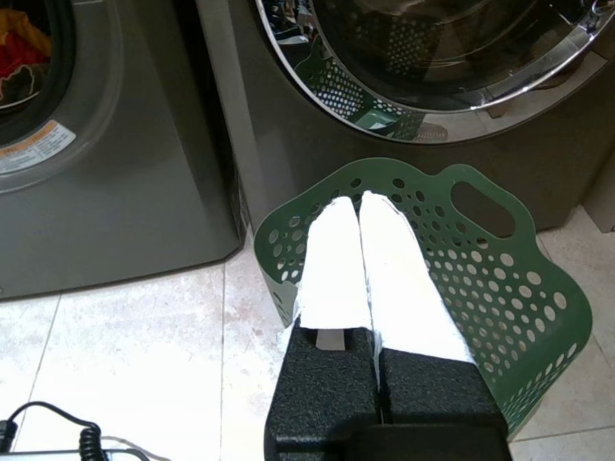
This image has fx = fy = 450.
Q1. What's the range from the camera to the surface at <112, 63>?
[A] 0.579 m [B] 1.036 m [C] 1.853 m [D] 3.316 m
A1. A

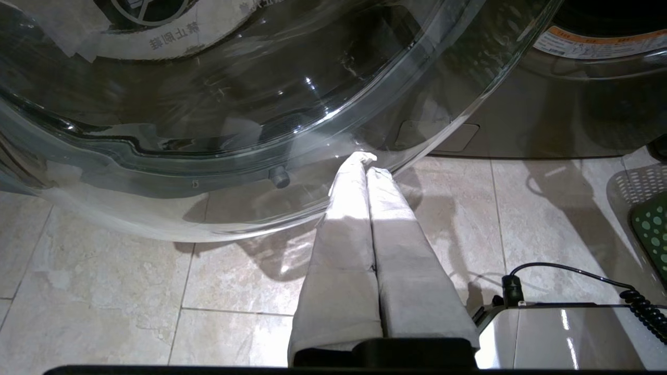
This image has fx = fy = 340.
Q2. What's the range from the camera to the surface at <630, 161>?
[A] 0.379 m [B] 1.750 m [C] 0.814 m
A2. C

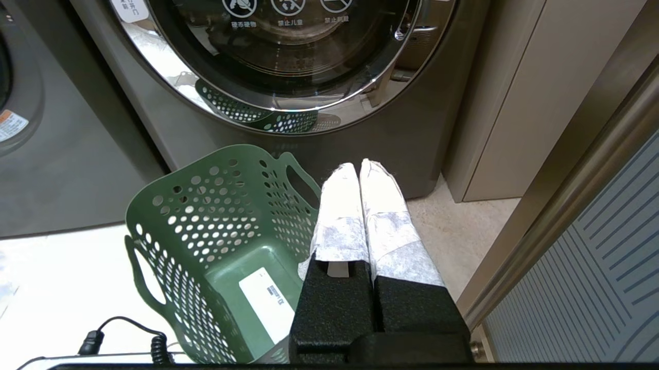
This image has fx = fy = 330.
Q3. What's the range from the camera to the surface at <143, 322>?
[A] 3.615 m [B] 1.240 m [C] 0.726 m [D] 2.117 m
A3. C

